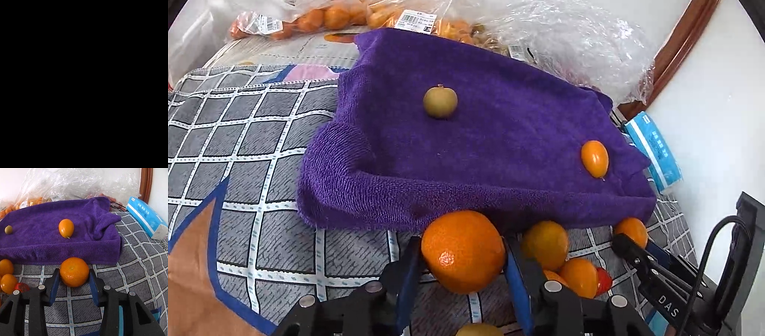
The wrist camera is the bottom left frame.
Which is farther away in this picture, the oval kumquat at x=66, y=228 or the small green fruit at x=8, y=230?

small green fruit

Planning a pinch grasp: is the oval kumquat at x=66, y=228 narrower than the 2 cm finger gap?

nope

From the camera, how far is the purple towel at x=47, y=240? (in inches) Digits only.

6.8

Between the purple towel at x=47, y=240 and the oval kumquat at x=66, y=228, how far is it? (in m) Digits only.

0.047

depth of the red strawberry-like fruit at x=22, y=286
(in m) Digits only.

0.097

